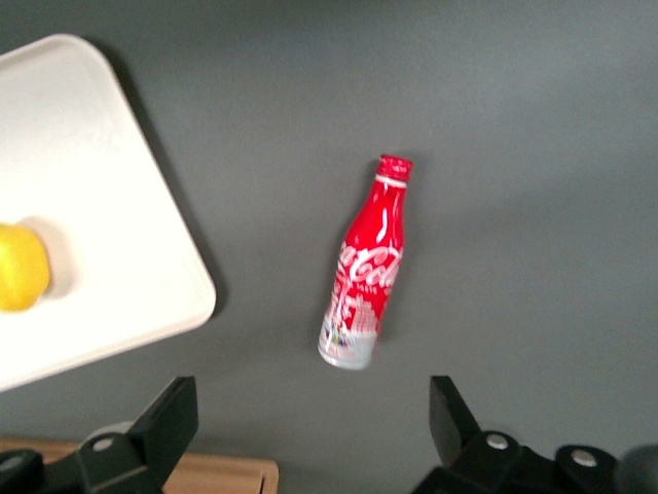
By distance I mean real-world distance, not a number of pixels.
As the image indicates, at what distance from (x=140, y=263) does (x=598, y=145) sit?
429 millimetres

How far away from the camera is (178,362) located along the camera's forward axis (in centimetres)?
40.2

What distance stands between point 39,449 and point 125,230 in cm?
27.0

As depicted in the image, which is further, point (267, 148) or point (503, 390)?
point (503, 390)

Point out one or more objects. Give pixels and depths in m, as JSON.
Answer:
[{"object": "coke bottle", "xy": [367, 262], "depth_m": 0.318}, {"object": "yellow lemon", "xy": [20, 267], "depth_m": 0.337}, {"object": "cream-white tray", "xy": [94, 176], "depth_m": 0.347}]

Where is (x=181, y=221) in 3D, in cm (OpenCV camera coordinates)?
(-13.8, -2.3, 35.9)

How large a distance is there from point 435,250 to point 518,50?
181 mm

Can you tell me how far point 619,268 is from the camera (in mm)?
379

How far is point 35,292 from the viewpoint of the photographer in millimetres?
352

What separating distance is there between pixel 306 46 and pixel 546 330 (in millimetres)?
351

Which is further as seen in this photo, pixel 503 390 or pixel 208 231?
pixel 503 390

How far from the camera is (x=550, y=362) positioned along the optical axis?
40.8cm

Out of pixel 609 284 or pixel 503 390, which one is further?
pixel 503 390

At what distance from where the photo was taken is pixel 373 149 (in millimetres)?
344

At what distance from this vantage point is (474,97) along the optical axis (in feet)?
1.09

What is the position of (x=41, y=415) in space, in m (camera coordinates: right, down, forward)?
(-0.312, 0.179, 0.419)

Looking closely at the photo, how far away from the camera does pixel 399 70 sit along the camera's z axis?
0.33m

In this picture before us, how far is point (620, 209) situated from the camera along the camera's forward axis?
0.36 meters
